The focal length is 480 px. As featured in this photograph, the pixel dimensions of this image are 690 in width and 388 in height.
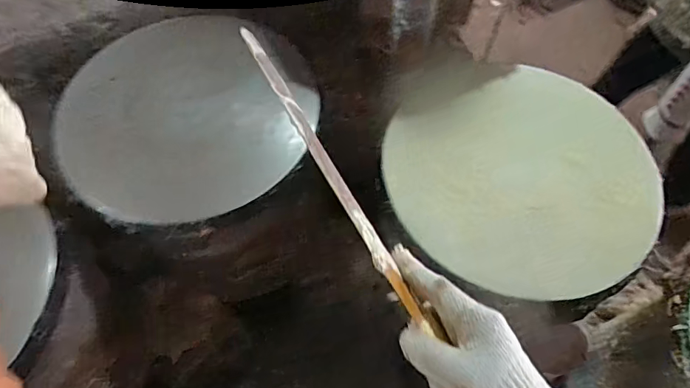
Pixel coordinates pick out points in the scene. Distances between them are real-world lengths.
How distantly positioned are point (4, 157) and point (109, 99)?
401 millimetres

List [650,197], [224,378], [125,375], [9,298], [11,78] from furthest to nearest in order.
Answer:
[224,378] → [125,375] → [11,78] → [650,197] → [9,298]

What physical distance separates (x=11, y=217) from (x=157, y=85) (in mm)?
260

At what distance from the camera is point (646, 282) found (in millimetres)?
1010

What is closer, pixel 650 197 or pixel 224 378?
pixel 650 197

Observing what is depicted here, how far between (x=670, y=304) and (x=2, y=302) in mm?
836

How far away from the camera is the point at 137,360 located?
3.056 feet

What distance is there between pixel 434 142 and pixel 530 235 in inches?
7.24

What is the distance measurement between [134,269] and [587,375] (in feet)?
2.80

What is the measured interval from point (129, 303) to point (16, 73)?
46.3 centimetres

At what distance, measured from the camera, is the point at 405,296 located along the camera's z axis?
393mm

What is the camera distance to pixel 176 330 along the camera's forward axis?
0.97m

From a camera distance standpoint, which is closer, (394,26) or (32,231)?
(32,231)

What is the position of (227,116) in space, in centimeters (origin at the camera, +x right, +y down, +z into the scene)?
(-16.8, -11.0, 68.2)

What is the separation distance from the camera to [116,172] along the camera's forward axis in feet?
2.23

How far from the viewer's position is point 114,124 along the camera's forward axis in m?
0.70

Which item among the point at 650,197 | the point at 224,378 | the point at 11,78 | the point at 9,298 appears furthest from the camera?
the point at 224,378

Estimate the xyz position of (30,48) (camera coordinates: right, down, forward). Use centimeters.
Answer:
(-54.7, -25.4, 82.9)

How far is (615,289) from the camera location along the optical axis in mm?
620

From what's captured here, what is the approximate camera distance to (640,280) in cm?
103.0

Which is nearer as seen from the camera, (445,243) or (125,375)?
(445,243)

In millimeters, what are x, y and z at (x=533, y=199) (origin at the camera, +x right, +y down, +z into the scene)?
(268, 8, 677)

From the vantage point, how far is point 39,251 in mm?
604
